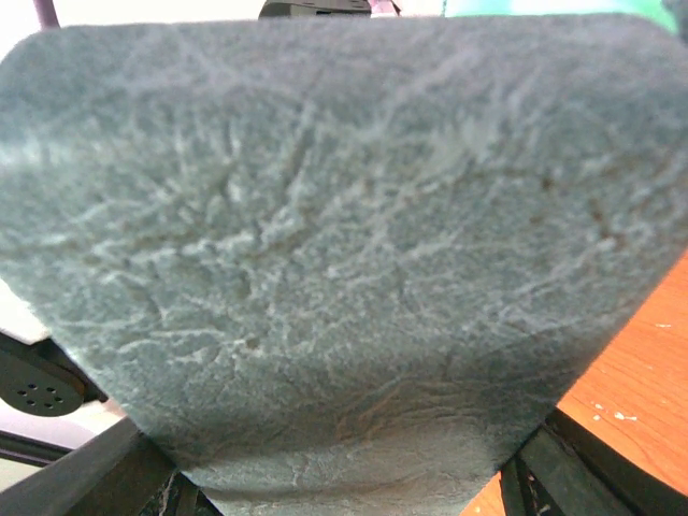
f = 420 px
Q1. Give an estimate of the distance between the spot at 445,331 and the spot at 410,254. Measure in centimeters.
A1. around 1.3 cm

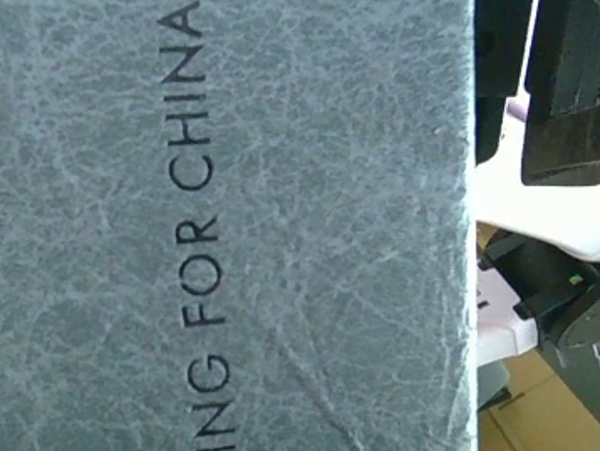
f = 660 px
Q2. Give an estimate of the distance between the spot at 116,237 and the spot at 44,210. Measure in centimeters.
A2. around 0.8 cm

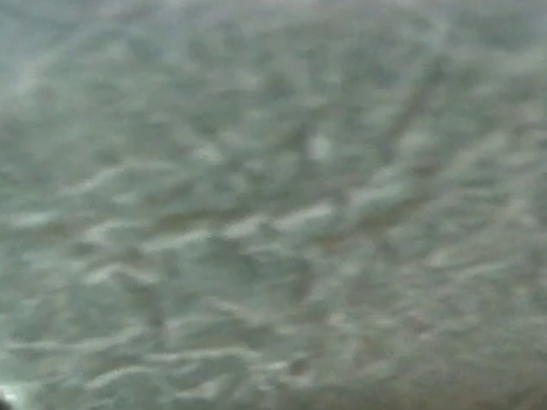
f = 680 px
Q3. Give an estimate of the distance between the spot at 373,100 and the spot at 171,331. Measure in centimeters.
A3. around 2.4 cm

